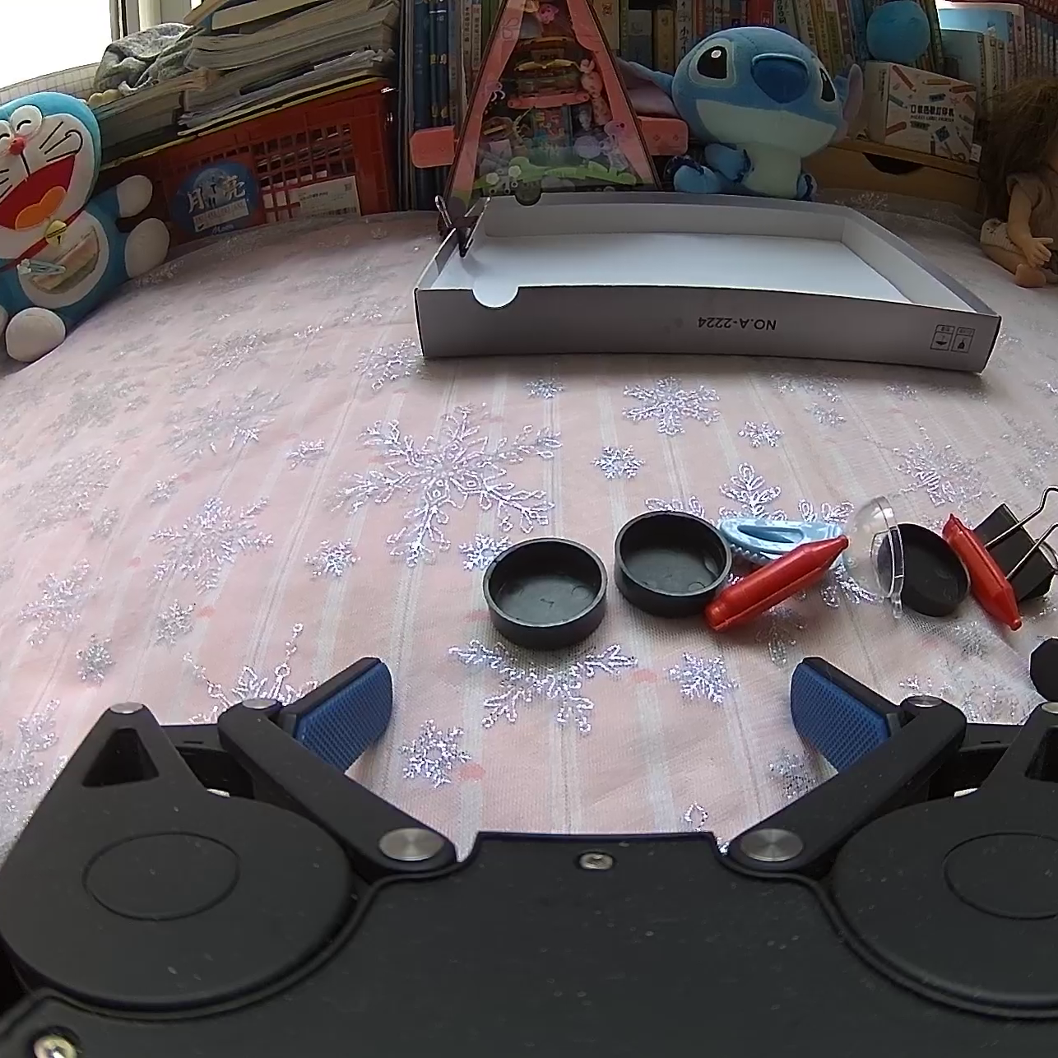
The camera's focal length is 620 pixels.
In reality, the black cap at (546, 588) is 34 mm wide.
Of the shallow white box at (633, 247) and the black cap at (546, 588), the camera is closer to the black cap.
